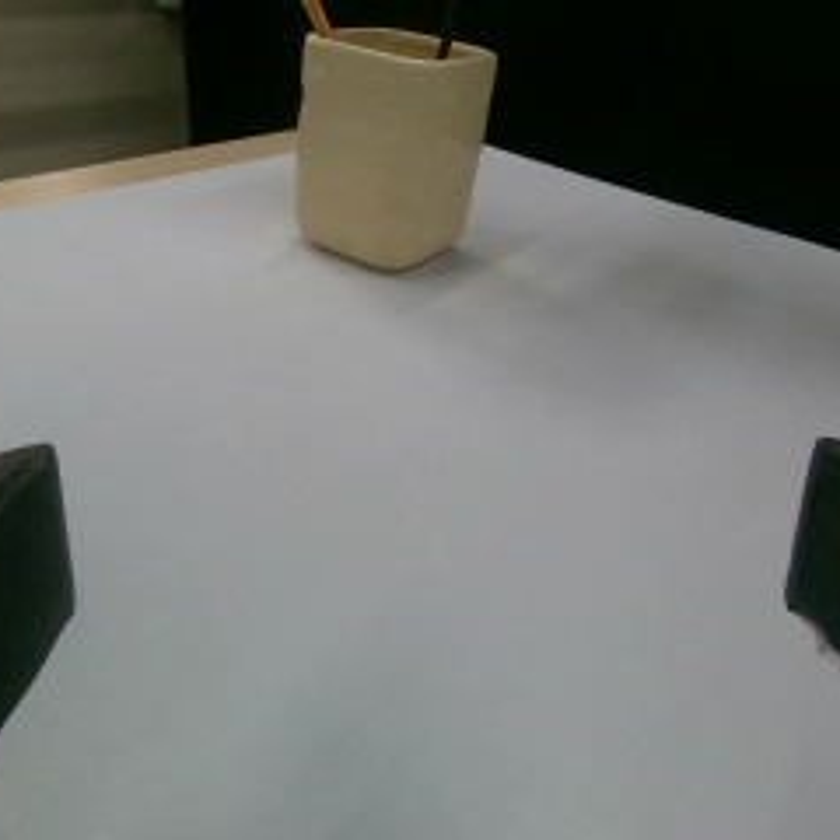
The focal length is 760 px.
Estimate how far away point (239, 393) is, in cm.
30.7
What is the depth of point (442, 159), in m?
0.387
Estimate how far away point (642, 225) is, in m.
0.535
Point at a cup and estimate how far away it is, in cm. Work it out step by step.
Location: (390, 148)
Endpoints: (299, 133), (474, 166)
Size in the image = √((474 - 299)² + (166 - 133)²) = 178 px
Real size ≈ 9.5 cm
Depth = focal length · real size / size in the image = 760 · 9.5 / 178 = 40.6 cm
